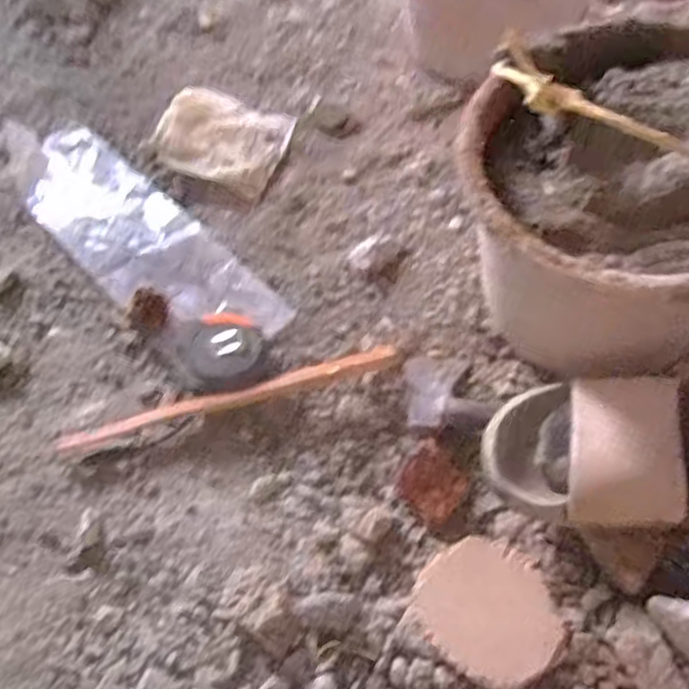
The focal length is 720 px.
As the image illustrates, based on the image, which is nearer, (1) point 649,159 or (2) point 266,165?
(1) point 649,159

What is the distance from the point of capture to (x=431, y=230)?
27.64 inches

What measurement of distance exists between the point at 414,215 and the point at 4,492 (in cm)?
43.9

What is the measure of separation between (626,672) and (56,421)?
45.9 centimetres

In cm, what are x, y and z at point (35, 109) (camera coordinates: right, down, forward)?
(-33.2, -25.3, 77.0)

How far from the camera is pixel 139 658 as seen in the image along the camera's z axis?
18.68 inches

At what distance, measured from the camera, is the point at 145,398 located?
1.927 ft

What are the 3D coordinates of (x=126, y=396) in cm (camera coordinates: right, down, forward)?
(-17.8, 4.3, 58.5)

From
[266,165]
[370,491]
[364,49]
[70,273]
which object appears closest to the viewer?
[370,491]

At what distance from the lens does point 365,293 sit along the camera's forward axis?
662 millimetres

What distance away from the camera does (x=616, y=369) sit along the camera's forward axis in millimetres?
594

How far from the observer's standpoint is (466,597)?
20.00 inches

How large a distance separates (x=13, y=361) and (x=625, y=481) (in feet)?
1.579

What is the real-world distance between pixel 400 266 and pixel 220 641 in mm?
375

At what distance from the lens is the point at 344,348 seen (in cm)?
63.1

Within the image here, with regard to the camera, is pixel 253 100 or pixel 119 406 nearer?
pixel 119 406

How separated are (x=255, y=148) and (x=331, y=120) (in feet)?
0.307

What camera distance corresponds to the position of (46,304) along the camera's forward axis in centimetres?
62.7

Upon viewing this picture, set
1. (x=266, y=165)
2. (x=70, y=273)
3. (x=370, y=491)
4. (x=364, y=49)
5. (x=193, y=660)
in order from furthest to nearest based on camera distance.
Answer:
1. (x=364, y=49)
2. (x=266, y=165)
3. (x=70, y=273)
4. (x=370, y=491)
5. (x=193, y=660)

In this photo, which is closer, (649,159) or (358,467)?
(649,159)

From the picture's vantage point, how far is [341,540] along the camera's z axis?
1.752ft

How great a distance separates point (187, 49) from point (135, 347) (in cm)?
41.6

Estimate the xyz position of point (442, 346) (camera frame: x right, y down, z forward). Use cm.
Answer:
(8.7, 0.2, 63.3)
